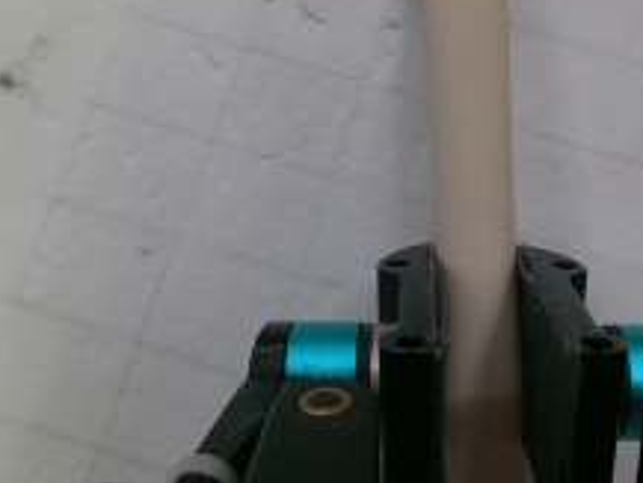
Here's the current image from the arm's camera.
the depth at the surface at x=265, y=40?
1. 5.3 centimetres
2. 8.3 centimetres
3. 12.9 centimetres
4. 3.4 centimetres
3. 12.9 centimetres
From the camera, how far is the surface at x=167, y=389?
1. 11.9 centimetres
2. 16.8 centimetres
1. 11.9 centimetres
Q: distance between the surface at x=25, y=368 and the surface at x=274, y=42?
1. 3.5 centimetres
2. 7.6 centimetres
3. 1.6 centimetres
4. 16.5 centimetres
2. 7.6 centimetres
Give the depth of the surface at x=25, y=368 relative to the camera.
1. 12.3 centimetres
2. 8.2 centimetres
1. 12.3 centimetres
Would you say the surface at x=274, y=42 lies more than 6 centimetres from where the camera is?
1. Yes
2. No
1. Yes
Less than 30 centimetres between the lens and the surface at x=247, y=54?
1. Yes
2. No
1. Yes
